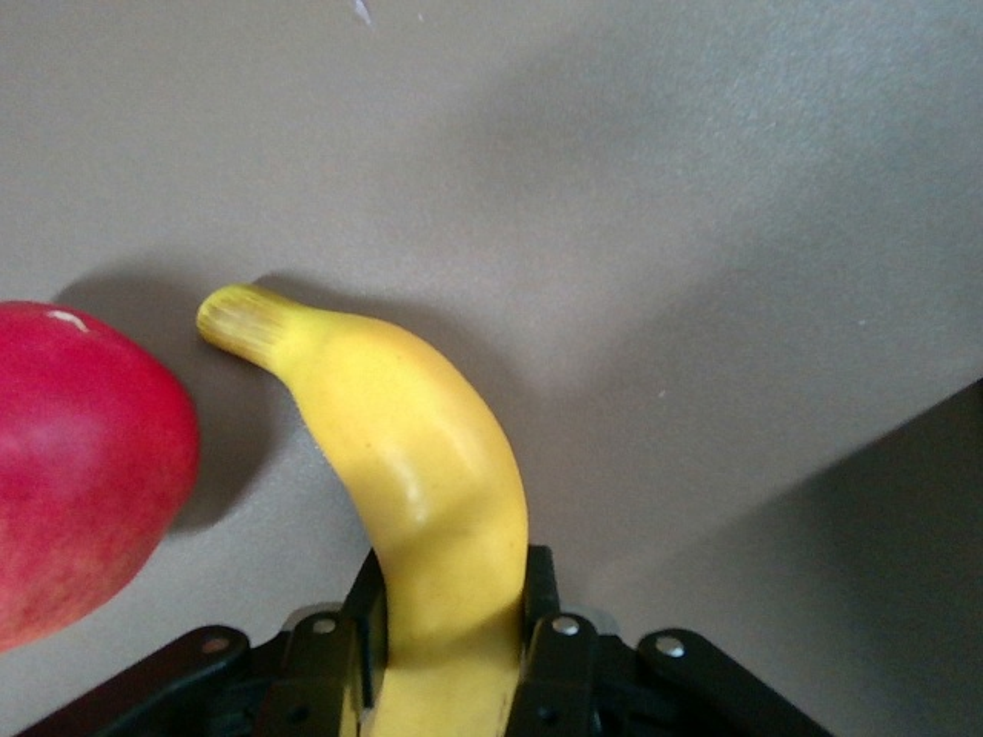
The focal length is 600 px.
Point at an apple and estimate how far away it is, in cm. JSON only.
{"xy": [100, 444], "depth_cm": 11.9}
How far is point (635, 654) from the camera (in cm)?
11.5
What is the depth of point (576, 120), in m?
0.15
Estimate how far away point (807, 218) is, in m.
0.15
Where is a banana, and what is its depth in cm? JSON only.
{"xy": [418, 449], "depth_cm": 12.9}
